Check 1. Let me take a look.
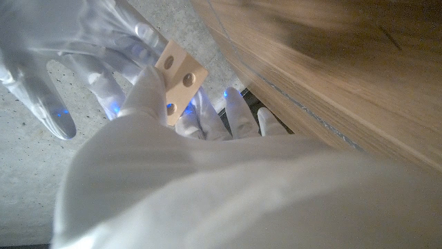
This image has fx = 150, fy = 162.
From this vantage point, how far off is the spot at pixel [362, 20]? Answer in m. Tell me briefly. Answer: It's about 0.109 metres away.
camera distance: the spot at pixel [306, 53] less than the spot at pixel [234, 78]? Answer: Yes.
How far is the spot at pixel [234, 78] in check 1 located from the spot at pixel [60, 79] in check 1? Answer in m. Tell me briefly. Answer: roughly 0.681 metres
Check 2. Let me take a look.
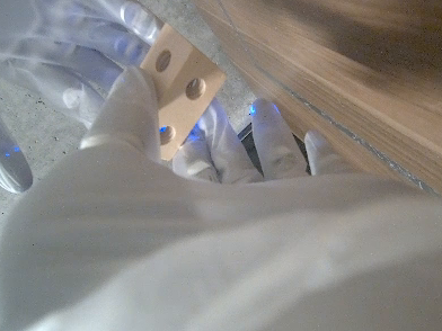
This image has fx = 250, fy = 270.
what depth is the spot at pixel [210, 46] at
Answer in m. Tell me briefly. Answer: That's 0.660 metres.
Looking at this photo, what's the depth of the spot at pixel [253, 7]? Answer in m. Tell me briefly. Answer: Approximately 0.294 metres.
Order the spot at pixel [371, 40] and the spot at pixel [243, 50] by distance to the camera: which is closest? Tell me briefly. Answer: I'd say the spot at pixel [371, 40].
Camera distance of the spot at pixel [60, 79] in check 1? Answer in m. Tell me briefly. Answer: That's 0.526 metres.
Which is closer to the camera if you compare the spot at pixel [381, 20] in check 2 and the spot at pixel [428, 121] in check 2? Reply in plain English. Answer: The spot at pixel [381, 20] in check 2, by the look of it.
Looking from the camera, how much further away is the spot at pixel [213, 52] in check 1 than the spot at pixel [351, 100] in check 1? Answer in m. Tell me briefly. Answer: The gap is 0.501 metres.
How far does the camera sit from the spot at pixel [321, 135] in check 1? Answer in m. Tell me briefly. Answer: Estimated at 0.328 metres.
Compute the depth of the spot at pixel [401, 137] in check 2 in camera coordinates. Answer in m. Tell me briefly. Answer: Close to 0.207 metres.
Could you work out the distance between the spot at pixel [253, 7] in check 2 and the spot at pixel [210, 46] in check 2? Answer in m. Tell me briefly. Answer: Roughly 0.389 metres.
